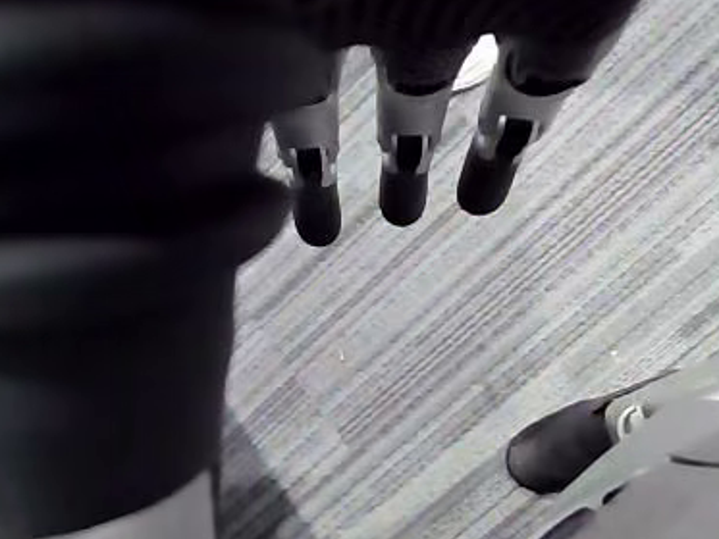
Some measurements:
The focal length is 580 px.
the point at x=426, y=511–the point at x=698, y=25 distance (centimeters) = 55.7
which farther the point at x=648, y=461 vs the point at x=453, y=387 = point at x=453, y=387
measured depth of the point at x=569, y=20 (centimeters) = 8.8
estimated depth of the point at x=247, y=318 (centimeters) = 71.5
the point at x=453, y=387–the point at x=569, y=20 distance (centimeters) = 54.8
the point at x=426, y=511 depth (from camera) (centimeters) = 57.7
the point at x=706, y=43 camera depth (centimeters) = 62.8
